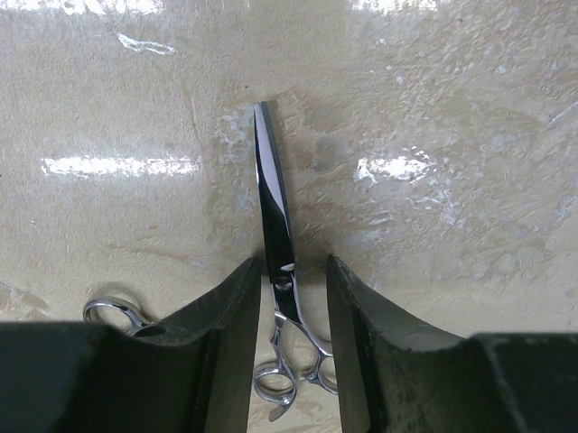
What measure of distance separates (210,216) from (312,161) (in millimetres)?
46

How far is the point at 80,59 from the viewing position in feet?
0.374

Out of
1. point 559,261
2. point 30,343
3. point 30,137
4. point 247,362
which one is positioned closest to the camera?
point 30,343

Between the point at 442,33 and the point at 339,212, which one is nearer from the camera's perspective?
the point at 442,33

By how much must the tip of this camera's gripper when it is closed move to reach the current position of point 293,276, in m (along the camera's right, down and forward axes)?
(0.000, 0.005, 0.000)

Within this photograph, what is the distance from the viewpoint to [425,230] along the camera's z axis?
14.3cm

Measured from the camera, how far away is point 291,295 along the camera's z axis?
155 millimetres

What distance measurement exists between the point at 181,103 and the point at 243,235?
0.180ft

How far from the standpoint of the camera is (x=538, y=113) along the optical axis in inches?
4.78

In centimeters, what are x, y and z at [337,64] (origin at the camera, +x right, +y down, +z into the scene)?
(1.3, -5.1, 11.5)

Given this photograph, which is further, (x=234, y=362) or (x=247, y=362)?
(x=247, y=362)

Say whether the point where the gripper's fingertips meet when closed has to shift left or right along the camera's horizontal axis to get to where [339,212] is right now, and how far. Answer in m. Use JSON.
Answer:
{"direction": "right", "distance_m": 0.018}

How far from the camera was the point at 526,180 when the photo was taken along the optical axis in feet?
0.437

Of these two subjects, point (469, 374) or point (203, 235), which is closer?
point (469, 374)

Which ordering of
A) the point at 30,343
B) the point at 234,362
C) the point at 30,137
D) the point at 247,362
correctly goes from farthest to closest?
the point at 30,137
the point at 247,362
the point at 234,362
the point at 30,343

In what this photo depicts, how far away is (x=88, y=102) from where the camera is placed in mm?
120

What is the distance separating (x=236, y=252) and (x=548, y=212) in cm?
12.7

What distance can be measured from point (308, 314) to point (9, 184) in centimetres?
13.2

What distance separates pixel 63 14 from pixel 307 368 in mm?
176

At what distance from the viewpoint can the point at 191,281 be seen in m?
0.156

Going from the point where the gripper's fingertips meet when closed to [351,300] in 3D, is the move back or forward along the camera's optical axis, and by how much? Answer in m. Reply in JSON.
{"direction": "back", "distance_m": 0.054}

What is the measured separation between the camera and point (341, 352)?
97mm

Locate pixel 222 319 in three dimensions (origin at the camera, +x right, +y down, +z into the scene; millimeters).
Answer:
(-17, 22, 82)

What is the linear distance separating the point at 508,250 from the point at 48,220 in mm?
190

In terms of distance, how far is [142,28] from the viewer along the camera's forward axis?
0.110 metres

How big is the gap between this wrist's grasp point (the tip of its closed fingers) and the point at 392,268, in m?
0.043

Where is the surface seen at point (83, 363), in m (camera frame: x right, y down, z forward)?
(-0.019, 0.013, 0.032)
